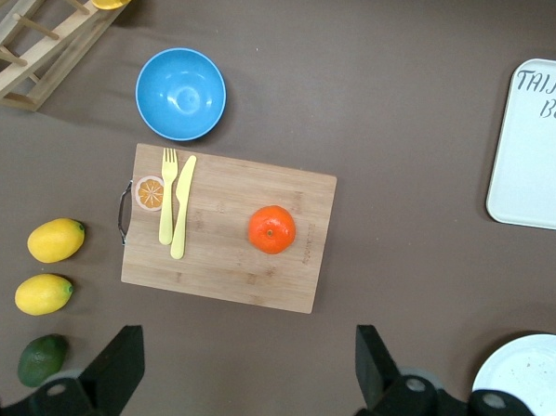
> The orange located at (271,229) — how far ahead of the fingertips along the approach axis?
374 millimeters
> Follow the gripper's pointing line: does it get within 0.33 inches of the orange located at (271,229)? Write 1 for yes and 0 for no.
0
